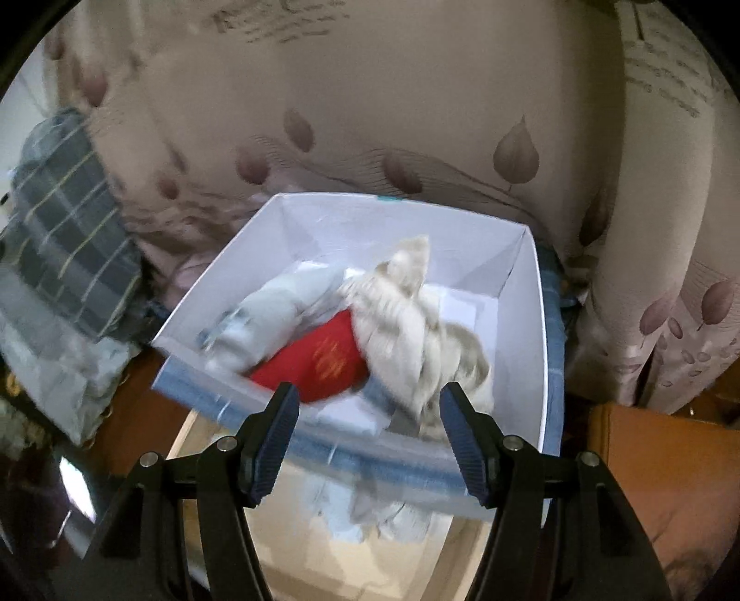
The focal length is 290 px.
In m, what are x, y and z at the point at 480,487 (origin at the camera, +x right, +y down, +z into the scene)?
(0.032, 0.050, 0.067)

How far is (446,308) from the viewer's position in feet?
1.08

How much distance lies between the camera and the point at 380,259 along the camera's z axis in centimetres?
34.5

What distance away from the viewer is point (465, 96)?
21.0cm

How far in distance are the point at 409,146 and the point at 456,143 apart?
0.06 meters

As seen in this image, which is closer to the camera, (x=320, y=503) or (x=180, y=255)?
(x=320, y=503)

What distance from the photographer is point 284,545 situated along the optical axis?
27.9 centimetres

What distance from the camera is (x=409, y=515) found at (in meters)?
0.30

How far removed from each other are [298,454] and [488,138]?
0.37m

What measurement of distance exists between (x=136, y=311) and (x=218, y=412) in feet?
2.15

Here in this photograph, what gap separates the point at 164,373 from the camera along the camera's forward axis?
0.29 m

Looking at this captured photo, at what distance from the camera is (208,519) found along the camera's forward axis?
1.79 inches

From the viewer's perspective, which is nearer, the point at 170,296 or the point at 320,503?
the point at 320,503

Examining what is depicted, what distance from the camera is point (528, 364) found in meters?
0.19

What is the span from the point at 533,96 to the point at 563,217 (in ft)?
0.54

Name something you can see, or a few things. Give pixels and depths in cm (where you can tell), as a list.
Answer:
- white box (522, 287): 24.2 cm
- cream garment (407, 315)
- leaf-print curtain (416, 138): 27.8 cm

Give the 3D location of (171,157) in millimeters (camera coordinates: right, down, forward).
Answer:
(-378, -299, 387)

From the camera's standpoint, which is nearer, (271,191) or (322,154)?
(322,154)
